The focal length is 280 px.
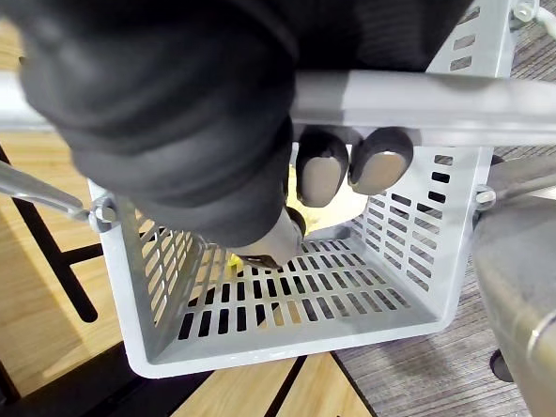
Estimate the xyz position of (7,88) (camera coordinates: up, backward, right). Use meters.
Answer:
(0.035, -0.081, -0.079)

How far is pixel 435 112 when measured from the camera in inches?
3.12

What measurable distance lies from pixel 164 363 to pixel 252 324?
0.270 ft

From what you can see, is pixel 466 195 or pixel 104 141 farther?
pixel 466 195

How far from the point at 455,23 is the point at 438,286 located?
26.6cm

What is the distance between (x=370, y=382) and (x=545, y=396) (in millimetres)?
775

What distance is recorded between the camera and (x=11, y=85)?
81 millimetres

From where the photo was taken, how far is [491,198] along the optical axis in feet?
0.758

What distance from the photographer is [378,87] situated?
7.3 centimetres

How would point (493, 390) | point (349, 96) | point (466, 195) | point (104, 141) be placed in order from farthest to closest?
point (493, 390) → point (466, 195) → point (349, 96) → point (104, 141)

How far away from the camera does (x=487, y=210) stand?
23.5 cm

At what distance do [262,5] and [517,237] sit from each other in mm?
212

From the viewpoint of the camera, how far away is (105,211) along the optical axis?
0.556 feet

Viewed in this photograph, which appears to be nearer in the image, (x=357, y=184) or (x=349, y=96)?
(x=349, y=96)

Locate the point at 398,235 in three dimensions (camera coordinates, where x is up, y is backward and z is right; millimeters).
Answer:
(-31, -327, 137)

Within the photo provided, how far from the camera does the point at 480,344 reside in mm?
670

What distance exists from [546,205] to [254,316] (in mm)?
244

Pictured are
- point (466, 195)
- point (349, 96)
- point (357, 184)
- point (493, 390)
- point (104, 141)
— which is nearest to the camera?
point (104, 141)

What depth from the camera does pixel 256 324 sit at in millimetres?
271

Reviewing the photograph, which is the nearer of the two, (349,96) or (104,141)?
(104,141)

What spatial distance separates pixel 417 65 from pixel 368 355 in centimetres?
83.1

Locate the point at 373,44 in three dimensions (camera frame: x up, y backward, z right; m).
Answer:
(0.037, -0.067, 0.022)

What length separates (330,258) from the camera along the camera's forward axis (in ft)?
1.234
